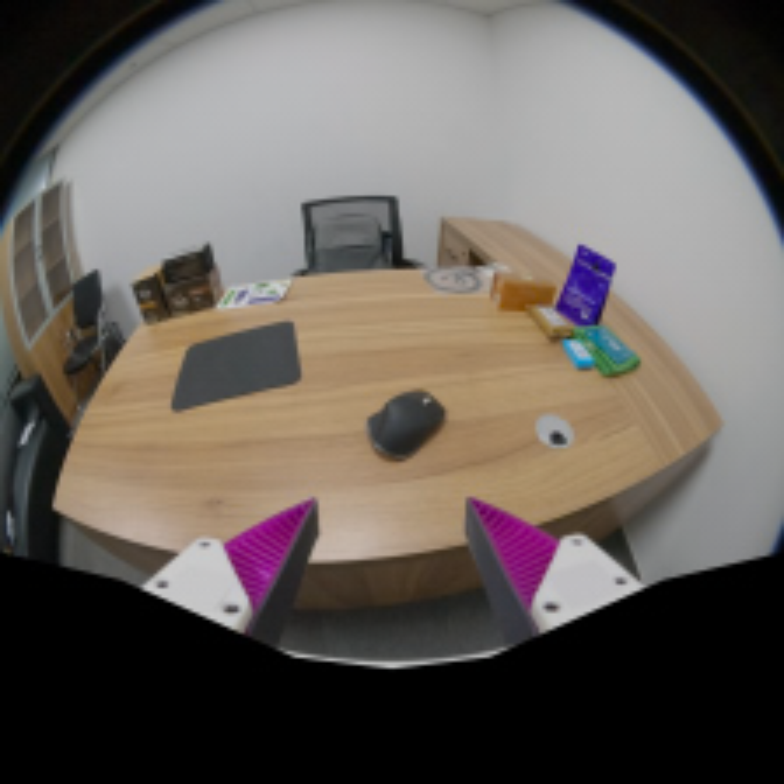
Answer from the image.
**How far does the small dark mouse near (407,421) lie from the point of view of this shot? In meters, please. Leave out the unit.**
0.391

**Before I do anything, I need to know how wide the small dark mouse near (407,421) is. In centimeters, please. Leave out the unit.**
6.9

